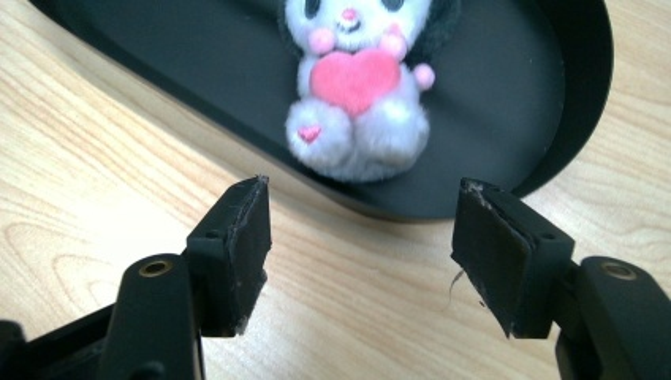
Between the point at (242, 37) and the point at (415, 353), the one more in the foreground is the point at (415, 353).
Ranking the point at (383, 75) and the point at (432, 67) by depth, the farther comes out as the point at (432, 67).
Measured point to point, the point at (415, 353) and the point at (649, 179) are 139 mm apart.
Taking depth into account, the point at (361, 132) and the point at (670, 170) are 158 mm apart.
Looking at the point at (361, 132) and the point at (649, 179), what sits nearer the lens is the point at (361, 132).
